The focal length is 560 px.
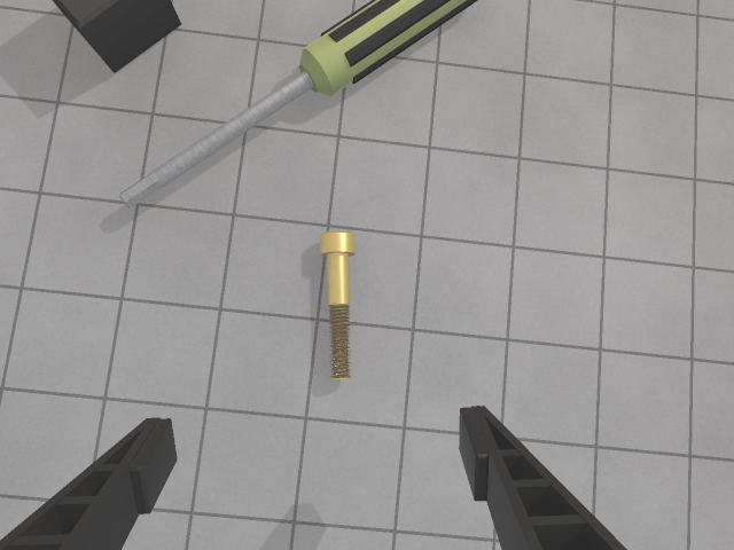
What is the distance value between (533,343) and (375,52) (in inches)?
3.55

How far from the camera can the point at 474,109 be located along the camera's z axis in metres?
0.16

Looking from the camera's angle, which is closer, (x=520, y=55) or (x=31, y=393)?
(x=31, y=393)

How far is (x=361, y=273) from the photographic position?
15.4 centimetres

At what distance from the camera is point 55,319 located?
0.15 meters

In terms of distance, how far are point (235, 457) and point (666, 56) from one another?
0.558 feet

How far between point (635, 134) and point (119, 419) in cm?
16.5

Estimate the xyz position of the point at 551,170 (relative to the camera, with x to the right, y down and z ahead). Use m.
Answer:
(0.053, -0.030, 0.162)

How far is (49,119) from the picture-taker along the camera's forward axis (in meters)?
0.15

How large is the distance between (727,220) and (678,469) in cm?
7.2

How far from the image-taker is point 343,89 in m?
0.16

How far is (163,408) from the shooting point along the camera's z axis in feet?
0.48

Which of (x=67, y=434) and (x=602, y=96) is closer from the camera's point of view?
(x=67, y=434)

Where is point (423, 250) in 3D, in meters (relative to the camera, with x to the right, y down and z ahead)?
(0.016, -0.007, 0.156)

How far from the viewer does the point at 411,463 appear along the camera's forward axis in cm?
14.8

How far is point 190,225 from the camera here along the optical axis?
0.503 feet
